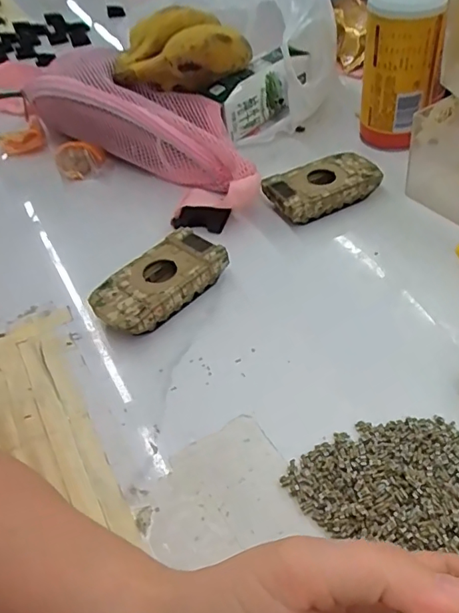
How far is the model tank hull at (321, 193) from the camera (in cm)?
43.9
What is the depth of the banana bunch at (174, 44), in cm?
47.5
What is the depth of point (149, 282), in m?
0.359
